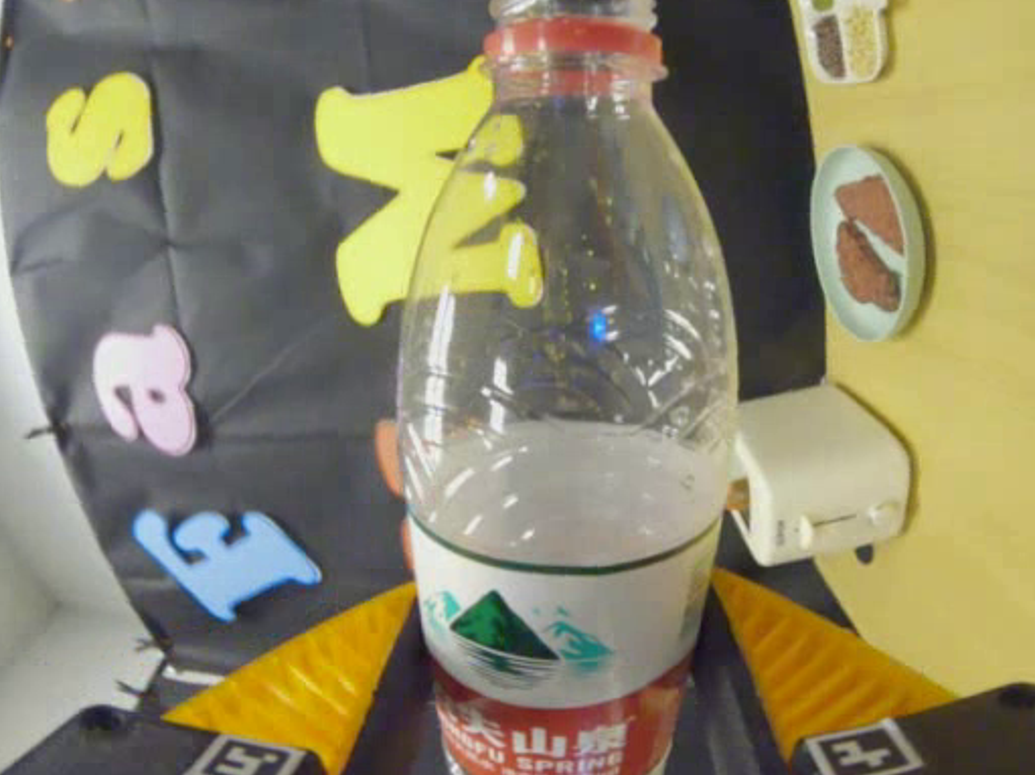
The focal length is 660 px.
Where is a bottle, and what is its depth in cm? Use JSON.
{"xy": [564, 340], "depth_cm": 9.8}
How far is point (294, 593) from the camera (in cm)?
101.6
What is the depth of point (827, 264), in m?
0.698
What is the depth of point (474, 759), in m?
0.114
